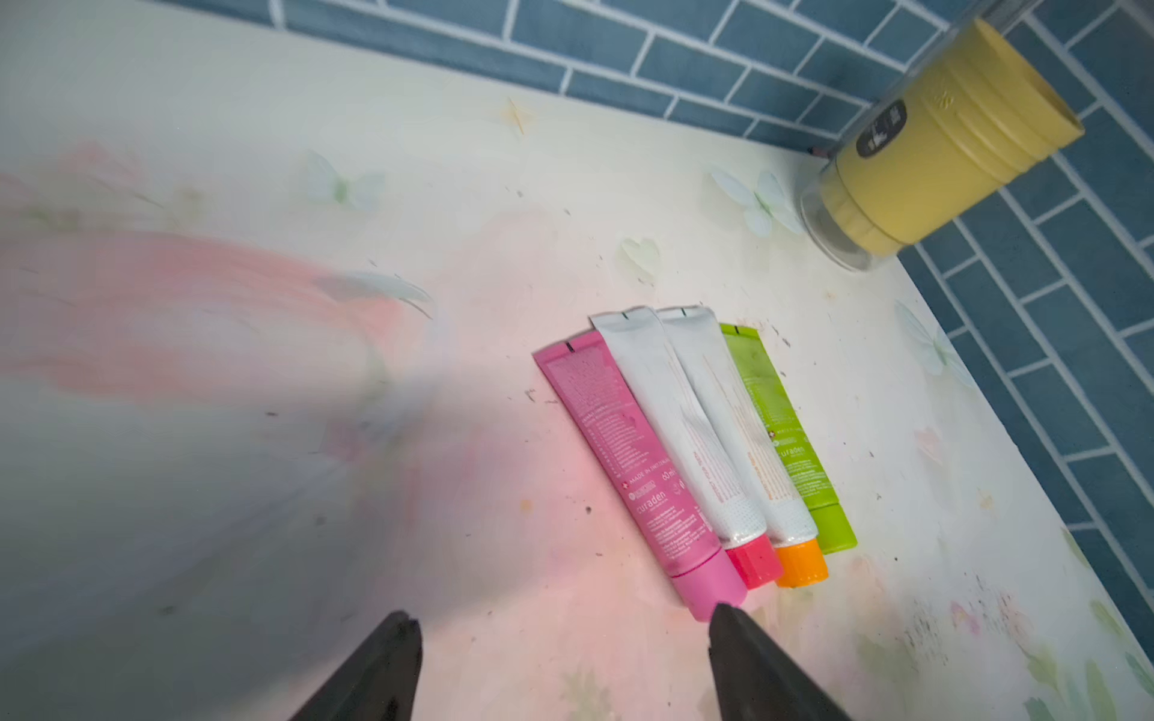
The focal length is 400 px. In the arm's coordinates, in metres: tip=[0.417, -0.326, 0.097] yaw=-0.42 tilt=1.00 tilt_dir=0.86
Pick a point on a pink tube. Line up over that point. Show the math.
Pink tube: pixel (624, 449)
Where the gripper would land: (480, 602)
Gap right in the picture ≈ 0.063 m
Gap up in the picture ≈ 0.064 m
Picture right, in the arm's axes = (cos(yaw), sin(yaw)) = (cos(-0.42), sin(-0.42)) = (0.913, -0.408)
Picture up, in the arm's axes = (-sin(yaw), cos(yaw)) = (0.408, 0.913)
Move = gap right × picture right + gap up × picture up = 0.063 × (0.913, -0.408) + 0.064 × (0.408, 0.913) = (0.084, 0.033) m
Goal = tip + move = (0.417, -0.326) + (0.084, 0.033) = (0.501, -0.293) m
Distance to move = √(0.084² + 0.033²) = 0.090 m
Lined up before the move (within 0.02 m)? 0.090 ≥ 0.02, so no
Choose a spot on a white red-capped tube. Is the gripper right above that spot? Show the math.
White red-capped tube: pixel (675, 424)
Where the gripper would land: (480, 602)
Gap right in the picture ≈ 0.093 m
Gap up in the picture ≈ 0.079 m
Picture right, in the arm's axes = (cos(yaw), sin(yaw)) = (cos(-0.42), sin(-0.42)) = (0.913, -0.408)
Picture up, in the arm's axes = (-sin(yaw), cos(yaw)) = (0.408, 0.913)
Move = gap right × picture right + gap up × picture up = 0.093 × (0.913, -0.408) + 0.079 × (0.408, 0.913) = (0.117, 0.034) m
Goal = tip + move = (0.417, -0.326) + (0.117, 0.034) = (0.534, -0.292) m
Distance to move = √(0.117² + 0.034²) = 0.122 m
Lined up (within 0.02 m)? 0.122 ≥ 0.02, so no
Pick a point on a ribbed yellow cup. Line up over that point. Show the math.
Ribbed yellow cup: pixel (924, 163)
Where the gripper would land: (480, 602)
Gap right in the picture ≈ 0.311 m
Gap up in the picture ≈ 0.293 m
Picture right, in the arm's axes = (cos(yaw), sin(yaw)) = (cos(-0.42), sin(-0.42)) = (0.913, -0.408)
Picture up, in the arm's axes = (-sin(yaw), cos(yaw)) = (0.408, 0.913)
Move = gap right × picture right + gap up × picture up = 0.311 × (0.913, -0.408) + 0.293 × (0.408, 0.913) = (0.403, 0.141) m
Goal = tip + move = (0.417, -0.326) + (0.403, 0.141) = (0.820, -0.185) m
Distance to move = √(0.403² + 0.141²) = 0.427 m
Lined up before the move (within 0.02 m)? 0.427 ≥ 0.02, so no
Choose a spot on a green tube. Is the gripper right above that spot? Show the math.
Green tube: pixel (780, 430)
Where the gripper would land: (480, 602)
Gap right in the picture ≈ 0.173 m
Gap up in the picture ≈ 0.087 m
Picture right, in the arm's axes = (cos(yaw), sin(yaw)) = (cos(-0.42), sin(-0.42)) = (0.913, -0.408)
Picture up, in the arm's axes = (-sin(yaw), cos(yaw)) = (0.408, 0.913)
Move = gap right × picture right + gap up × picture up = 0.173 × (0.913, -0.408) + 0.087 × (0.408, 0.913) = (0.193, 0.009) m
Goal = tip + move = (0.417, -0.326) + (0.193, 0.009) = (0.610, -0.317) m
Distance to move = √(0.193² + 0.009²) = 0.193 m
Lined up (within 0.02 m)? 0.193 ≥ 0.02, so no
